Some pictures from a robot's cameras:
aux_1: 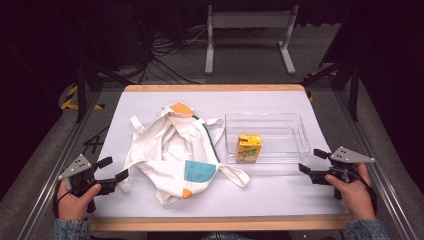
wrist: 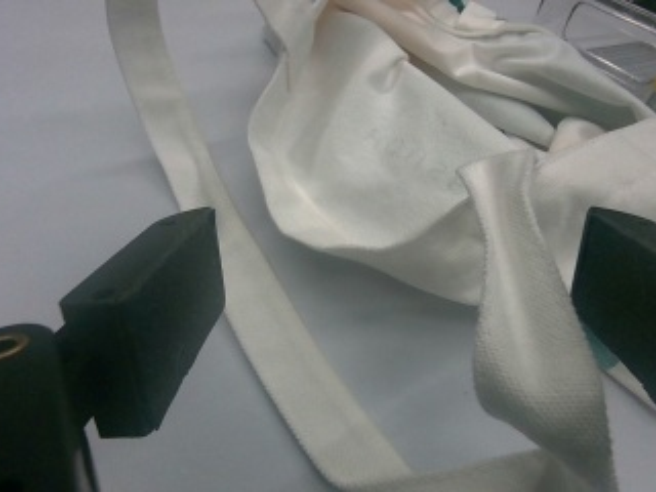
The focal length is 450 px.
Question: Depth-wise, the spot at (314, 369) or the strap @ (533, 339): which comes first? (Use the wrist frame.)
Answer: the strap @ (533, 339)

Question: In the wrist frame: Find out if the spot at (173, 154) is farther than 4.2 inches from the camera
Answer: Yes

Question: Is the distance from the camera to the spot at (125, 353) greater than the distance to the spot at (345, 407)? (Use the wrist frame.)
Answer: No

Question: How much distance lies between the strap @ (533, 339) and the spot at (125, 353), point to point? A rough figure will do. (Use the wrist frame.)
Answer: approx 3 inches

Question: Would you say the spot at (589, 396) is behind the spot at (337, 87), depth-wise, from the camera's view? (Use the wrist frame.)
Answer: No

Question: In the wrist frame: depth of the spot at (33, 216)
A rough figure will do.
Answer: I'd say 8 inches.

